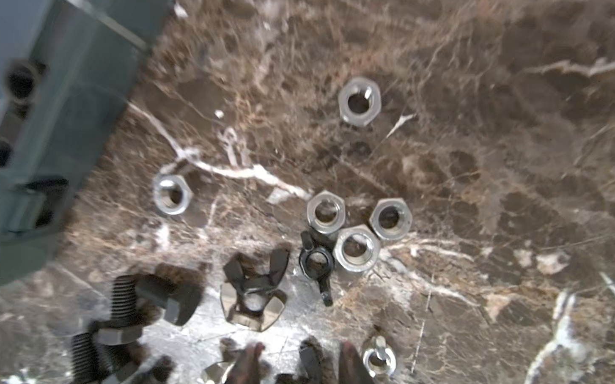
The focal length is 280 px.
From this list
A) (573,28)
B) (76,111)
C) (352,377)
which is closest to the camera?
(352,377)

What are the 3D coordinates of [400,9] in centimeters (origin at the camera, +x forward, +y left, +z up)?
(15.5, -4.9, 9.0)

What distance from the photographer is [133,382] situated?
18.1 centimetres

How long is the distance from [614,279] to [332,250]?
6.05 inches

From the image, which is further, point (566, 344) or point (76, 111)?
point (566, 344)

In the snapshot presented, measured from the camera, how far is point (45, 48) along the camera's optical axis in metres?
0.16

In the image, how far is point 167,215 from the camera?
0.17 m

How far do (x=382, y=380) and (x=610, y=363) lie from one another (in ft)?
0.42

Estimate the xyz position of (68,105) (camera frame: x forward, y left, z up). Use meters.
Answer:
(0.125, 0.108, 0.036)

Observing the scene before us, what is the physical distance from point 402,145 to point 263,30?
97 millimetres

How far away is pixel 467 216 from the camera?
0.16 metres

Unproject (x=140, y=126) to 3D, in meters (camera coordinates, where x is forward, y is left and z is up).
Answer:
(0.166, 0.100, 0.036)

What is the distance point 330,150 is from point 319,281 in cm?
7.1

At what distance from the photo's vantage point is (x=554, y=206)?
159 millimetres

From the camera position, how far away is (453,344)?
0.550 feet

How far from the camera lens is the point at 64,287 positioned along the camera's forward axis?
0.18m

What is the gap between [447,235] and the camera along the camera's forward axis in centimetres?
16.3

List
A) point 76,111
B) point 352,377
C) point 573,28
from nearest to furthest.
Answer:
point 352,377
point 76,111
point 573,28

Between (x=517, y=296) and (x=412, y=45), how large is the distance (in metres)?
0.14

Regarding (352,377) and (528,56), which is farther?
(528,56)

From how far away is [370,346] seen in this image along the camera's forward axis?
0.545 ft

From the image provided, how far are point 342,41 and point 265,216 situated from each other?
10.0 cm

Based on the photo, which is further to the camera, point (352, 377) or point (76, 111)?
point (76, 111)
